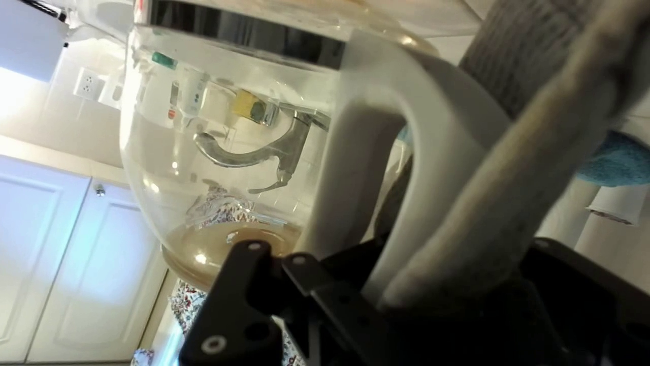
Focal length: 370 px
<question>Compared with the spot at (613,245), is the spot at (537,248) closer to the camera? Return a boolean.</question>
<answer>True</answer>
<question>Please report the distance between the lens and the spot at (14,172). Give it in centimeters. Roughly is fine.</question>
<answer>140 cm.</answer>
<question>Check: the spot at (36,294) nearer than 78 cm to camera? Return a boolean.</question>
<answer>False</answer>
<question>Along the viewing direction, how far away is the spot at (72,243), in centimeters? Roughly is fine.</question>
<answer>161 cm.</answer>
